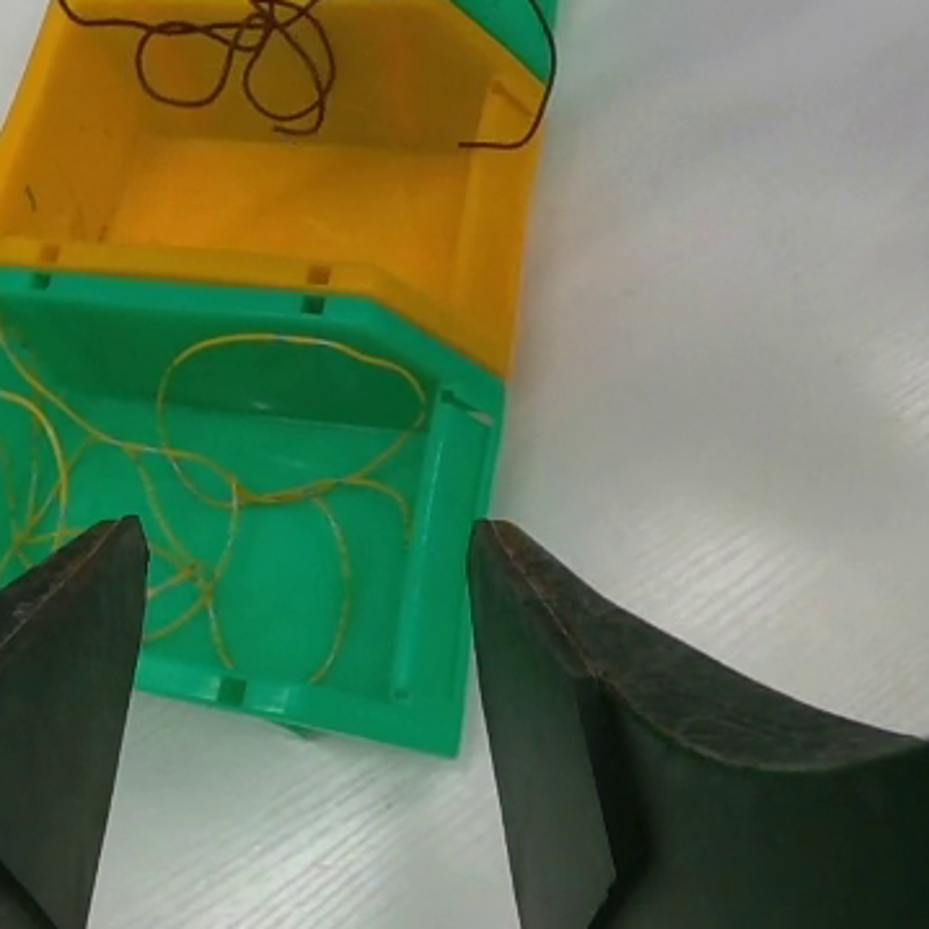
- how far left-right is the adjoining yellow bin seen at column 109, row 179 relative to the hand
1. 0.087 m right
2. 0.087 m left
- 2
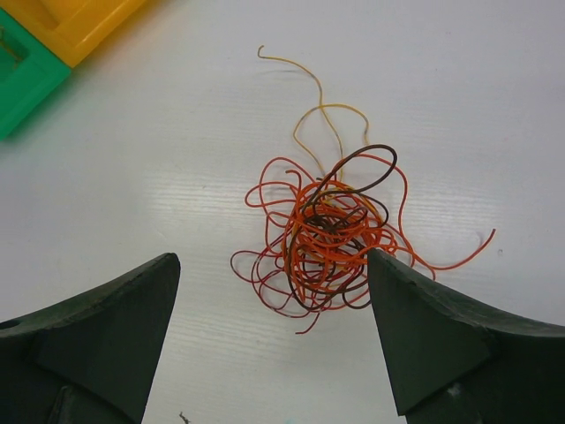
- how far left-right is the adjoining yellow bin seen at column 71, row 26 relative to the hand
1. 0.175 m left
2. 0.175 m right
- 1
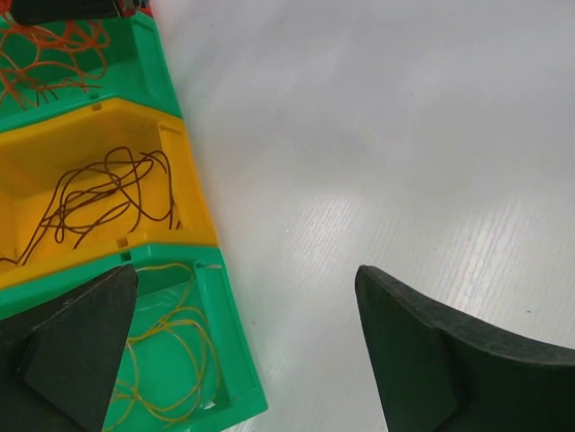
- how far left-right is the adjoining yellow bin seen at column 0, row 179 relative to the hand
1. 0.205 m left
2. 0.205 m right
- 1
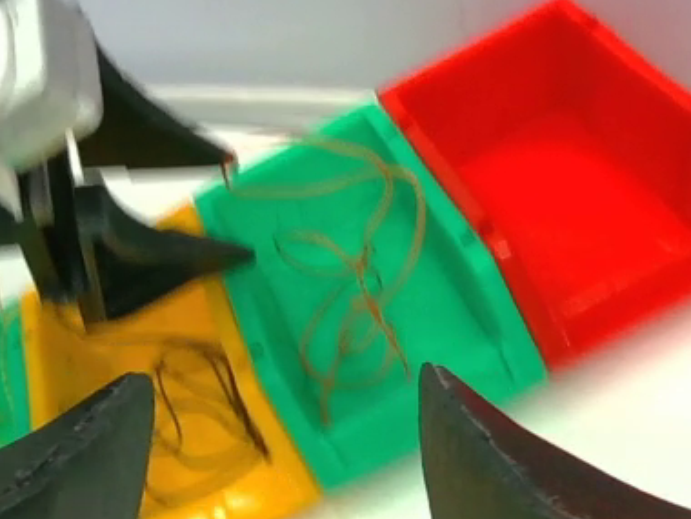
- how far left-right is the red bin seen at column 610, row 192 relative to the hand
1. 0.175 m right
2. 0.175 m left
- 1
